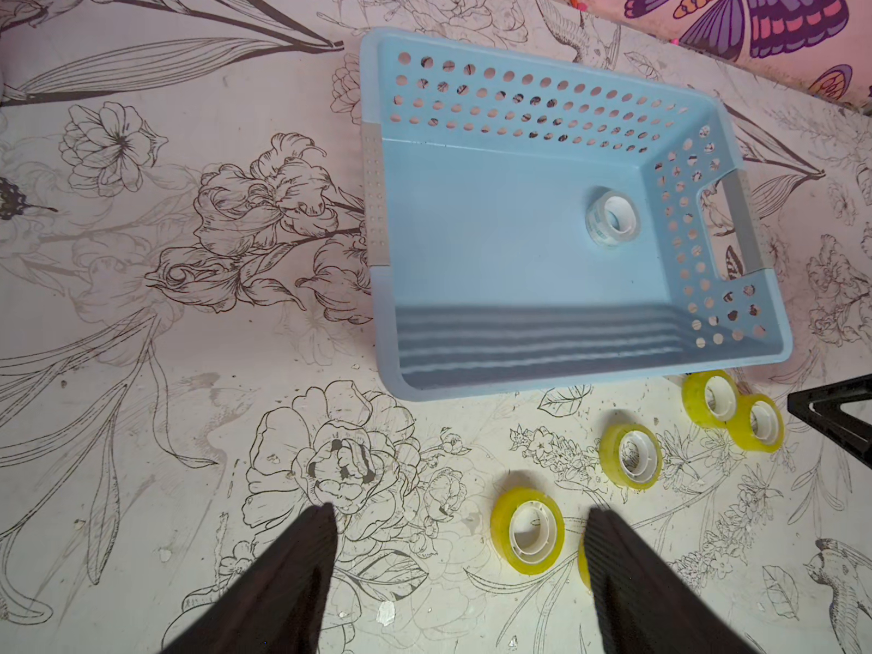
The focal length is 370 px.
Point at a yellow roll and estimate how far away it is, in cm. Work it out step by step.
Position in the image: (526, 514)
Edges: (491, 531), (564, 531)
Span in pixels = 564 - 491 = 73 px
Actual span ≈ 5.1 cm
Depth = focal length × actual span / span in pixels = 370 × 5.1 / 73 = 25.8 cm
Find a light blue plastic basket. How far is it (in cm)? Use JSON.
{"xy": [500, 137], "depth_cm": 30.9}
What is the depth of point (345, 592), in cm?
22.1
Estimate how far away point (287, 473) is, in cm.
22.6
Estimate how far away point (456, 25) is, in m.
0.348
